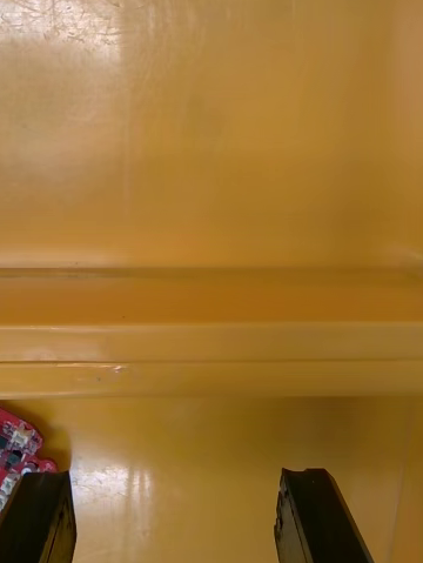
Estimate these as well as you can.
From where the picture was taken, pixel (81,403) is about 24.3 centimeters away.
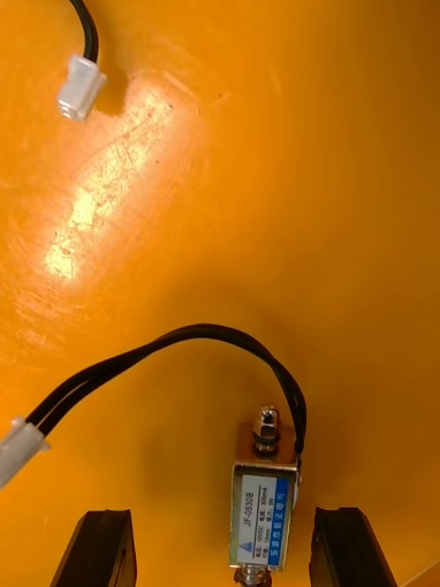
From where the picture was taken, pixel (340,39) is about 7.7 centimeters away.
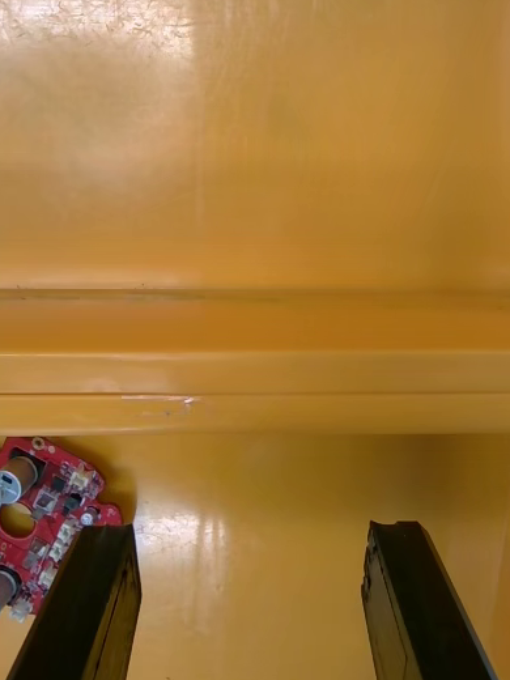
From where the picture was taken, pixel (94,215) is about 21.4 centimeters away.
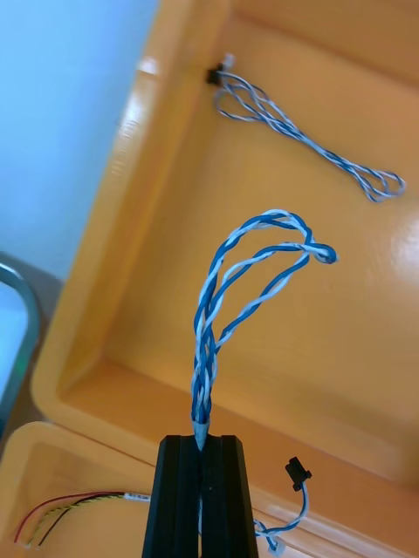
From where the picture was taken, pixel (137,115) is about 18.7 centimeters away.
